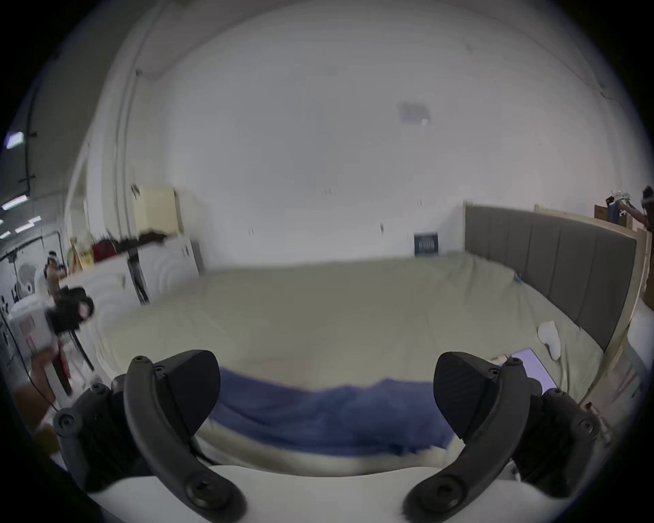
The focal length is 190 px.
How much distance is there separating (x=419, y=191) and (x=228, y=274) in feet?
4.804

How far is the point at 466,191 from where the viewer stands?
3.509 feet

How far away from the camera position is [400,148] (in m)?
1.097

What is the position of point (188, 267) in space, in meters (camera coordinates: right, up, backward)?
(-1.189, -0.051, -1.394)

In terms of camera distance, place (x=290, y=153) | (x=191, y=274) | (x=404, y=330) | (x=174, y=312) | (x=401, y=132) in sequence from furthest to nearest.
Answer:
(x=191, y=274) → (x=290, y=153) → (x=401, y=132) → (x=174, y=312) → (x=404, y=330)

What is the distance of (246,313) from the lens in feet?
2.344

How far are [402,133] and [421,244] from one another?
786mm

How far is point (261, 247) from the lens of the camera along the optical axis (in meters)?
1.470

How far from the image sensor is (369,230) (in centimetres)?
129.3

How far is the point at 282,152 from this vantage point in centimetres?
123.4

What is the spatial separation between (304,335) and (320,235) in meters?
0.909

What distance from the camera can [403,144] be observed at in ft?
3.554

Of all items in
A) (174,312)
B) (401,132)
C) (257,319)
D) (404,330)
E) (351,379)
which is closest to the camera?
(351,379)

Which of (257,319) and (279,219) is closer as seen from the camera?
(257,319)

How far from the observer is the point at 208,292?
982 millimetres

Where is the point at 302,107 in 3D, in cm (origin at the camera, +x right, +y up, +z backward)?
(-17.5, 112.4, -110.8)

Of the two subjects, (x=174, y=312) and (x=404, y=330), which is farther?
(x=174, y=312)

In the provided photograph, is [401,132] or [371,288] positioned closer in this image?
[371,288]

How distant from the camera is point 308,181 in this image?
126.9 cm

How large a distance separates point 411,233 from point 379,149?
24.26 inches

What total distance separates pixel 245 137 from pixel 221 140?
0.259 m

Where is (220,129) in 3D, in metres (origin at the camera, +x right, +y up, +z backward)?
(-0.910, 1.127, -1.238)

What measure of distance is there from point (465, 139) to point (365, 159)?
2.558 ft
